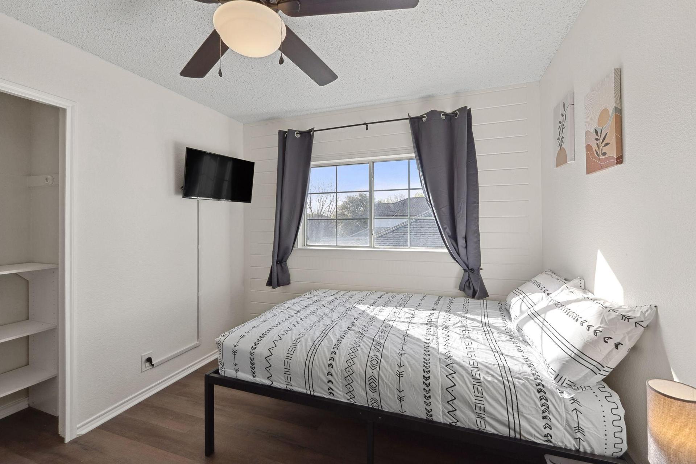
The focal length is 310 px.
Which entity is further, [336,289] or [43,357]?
[336,289]

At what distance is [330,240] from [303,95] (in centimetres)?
155

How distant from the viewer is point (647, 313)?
1.21 meters

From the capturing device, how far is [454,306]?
254 cm

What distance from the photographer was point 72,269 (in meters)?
2.10

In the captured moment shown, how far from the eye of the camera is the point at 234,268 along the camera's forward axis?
366cm

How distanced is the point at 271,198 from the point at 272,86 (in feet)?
4.20

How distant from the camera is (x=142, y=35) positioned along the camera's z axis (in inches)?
79.7

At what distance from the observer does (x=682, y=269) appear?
1058 millimetres

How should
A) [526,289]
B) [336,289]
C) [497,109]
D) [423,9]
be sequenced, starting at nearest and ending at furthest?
[423,9] < [526,289] < [497,109] < [336,289]

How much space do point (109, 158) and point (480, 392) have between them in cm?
291

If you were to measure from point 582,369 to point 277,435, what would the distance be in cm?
182

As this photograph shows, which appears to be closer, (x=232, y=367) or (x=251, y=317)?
(x=232, y=367)

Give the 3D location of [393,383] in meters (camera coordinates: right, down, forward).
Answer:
(0.23, 0.77, 1.55)

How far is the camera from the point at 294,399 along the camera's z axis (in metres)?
1.74

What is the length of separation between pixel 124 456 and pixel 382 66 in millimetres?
3203

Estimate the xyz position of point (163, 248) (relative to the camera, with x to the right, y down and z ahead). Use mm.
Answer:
(-1676, 146, 2785)

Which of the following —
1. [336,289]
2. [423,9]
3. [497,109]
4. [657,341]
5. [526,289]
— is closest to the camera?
[657,341]

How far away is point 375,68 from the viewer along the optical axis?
97.0 inches

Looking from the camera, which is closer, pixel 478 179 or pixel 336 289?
pixel 478 179

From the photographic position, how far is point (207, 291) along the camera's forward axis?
3275 mm

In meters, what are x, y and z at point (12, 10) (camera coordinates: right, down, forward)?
(-1.94, -1.28, 1.78)

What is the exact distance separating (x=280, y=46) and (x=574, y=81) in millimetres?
1847
